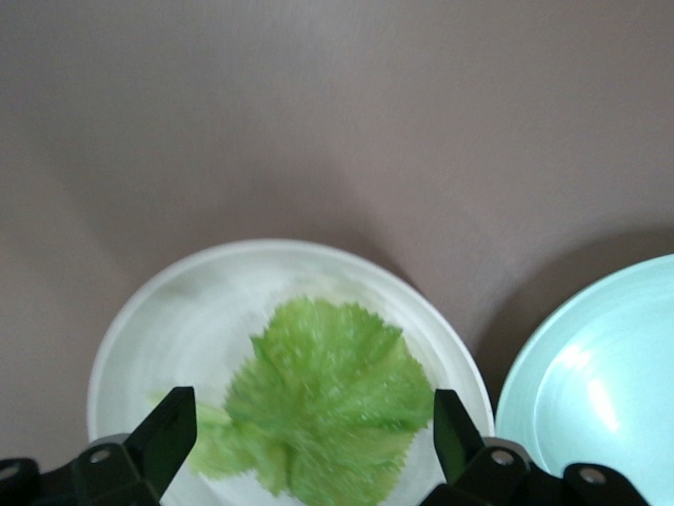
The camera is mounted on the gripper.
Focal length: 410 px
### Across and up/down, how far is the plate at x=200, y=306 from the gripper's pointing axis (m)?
Go 0.067 metres to the left and 0.030 metres up.

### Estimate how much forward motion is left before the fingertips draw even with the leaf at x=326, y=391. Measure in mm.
Roughly 51 millimetres.

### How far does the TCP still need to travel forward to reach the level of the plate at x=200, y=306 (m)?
About 0.065 metres, forward only.

